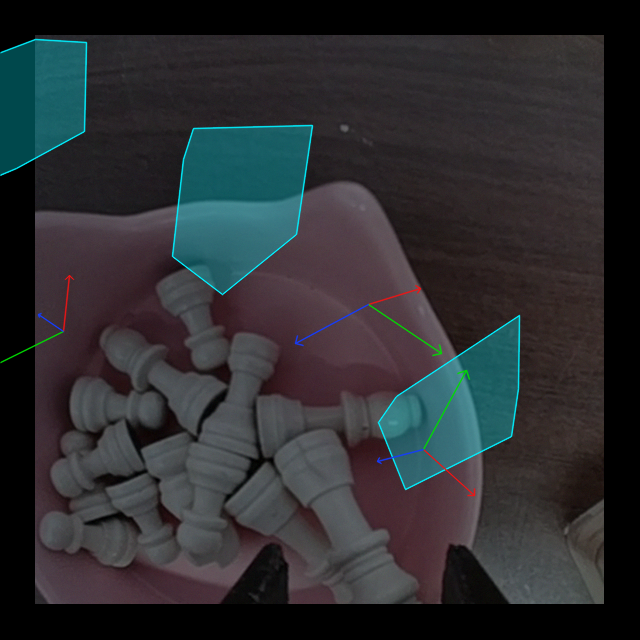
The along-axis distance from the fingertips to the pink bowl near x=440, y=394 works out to 3 cm.
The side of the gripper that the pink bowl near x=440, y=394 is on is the right.
